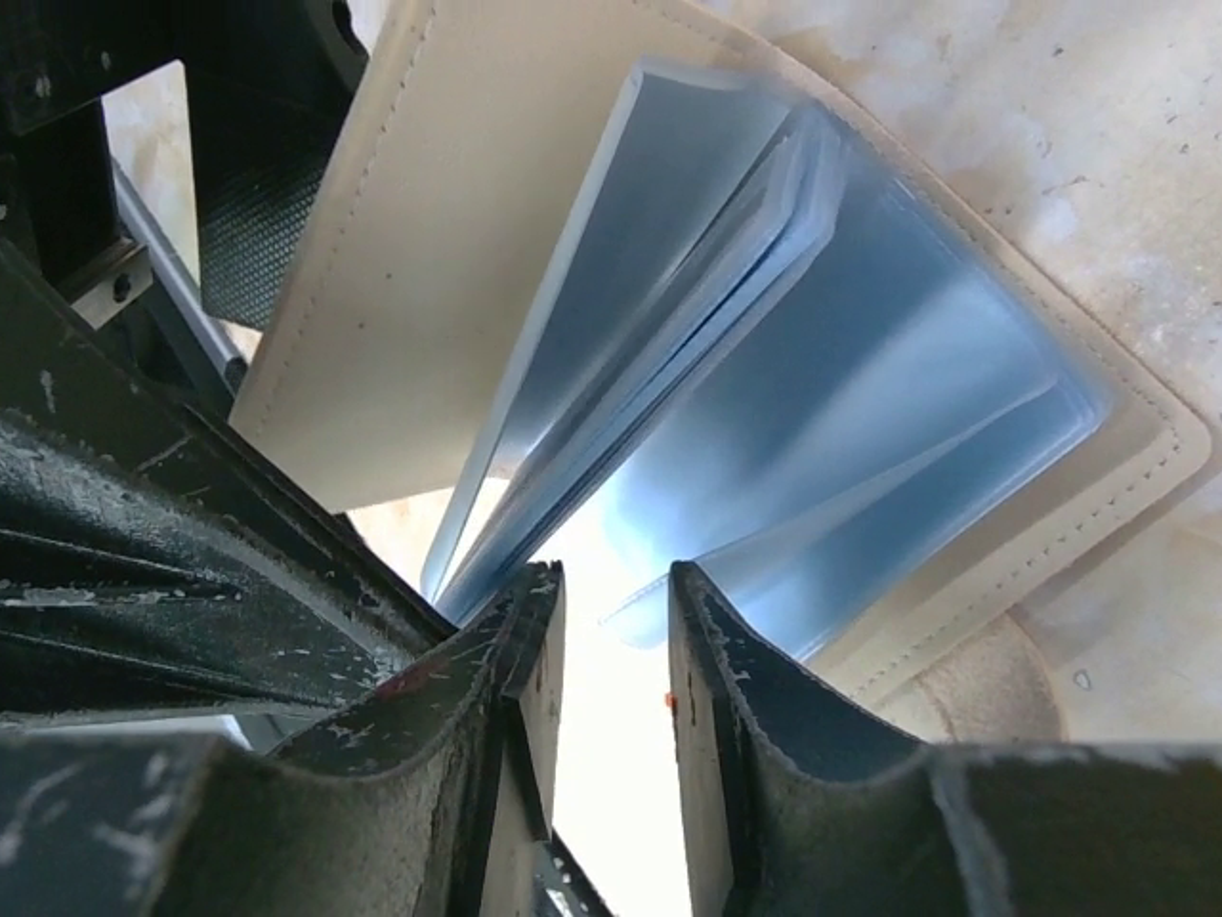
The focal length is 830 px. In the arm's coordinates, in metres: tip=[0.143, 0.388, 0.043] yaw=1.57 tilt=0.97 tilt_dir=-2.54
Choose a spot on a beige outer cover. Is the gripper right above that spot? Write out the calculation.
Beige outer cover: at (493, 75)
Spot straight below the gripper: (610, 578)
Offset right in the image ≈ -0.003 m
Offset up in the image ≈ 0.080 m
Image right, in the arm's axes = (cos(yaw), sin(yaw)) = (cos(1.57), sin(1.57)) = (0.001, 1.000)
Image up, in the arm's axes = (-sin(yaw), cos(yaw)) = (-1.000, 0.001)
Move = offset right × image right + offset up × image up = -0.003 × (0.001, 1.000) + 0.080 × (-1.000, 0.001) = (-0.080, -0.003) m
Target = tip + move = (0.143, 0.388) + (-0.080, -0.003) = (0.063, 0.385) m
Length of the move = √((-0.080)² + (-0.003)²) = 0.080 m
Lined up (within 0.02 m)? 0.080 ≥ 0.02, so no
